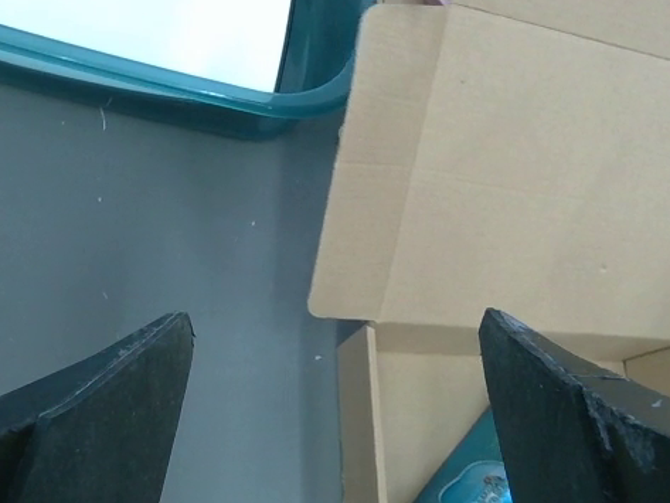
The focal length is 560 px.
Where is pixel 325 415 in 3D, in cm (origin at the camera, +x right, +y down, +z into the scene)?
(-0.7, 10.9, 36.6)

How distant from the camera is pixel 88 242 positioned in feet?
1.180

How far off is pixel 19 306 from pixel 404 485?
26.9 cm

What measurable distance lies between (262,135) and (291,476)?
245mm

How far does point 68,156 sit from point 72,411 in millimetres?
338

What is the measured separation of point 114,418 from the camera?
0.099 metres

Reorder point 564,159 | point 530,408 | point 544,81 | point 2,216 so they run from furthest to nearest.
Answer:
1. point 2,216
2. point 564,159
3. point 544,81
4. point 530,408

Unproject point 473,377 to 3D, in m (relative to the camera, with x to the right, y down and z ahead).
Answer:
(0.103, 0.094, 0.412)

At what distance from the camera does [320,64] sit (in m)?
0.445

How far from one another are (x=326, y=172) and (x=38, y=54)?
212 millimetres

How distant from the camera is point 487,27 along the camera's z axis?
0.931 feet

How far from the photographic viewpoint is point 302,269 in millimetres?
401

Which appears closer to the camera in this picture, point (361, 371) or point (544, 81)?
point (544, 81)

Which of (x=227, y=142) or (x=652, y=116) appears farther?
(x=227, y=142)

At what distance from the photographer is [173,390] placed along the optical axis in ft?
0.440

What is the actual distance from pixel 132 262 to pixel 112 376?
28.1cm

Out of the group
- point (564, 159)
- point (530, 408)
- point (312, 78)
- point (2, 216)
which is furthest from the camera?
point (312, 78)

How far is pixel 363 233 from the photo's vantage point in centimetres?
30.8

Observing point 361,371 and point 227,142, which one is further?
point 227,142

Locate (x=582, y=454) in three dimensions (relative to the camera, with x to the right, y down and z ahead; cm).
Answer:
(3.9, 3.2, 8.7)

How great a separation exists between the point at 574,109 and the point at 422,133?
0.091 meters

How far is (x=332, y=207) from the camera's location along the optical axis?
0.298 m

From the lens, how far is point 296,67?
1.526ft
